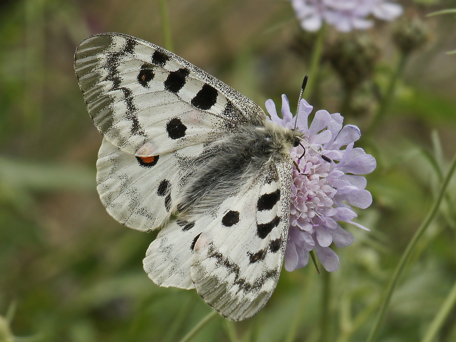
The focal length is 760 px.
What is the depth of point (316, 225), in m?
0.132
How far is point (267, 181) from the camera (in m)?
0.131
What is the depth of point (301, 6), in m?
0.183
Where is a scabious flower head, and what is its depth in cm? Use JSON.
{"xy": [323, 184], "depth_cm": 13.4}
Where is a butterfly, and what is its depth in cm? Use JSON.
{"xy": [191, 170], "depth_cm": 14.4}
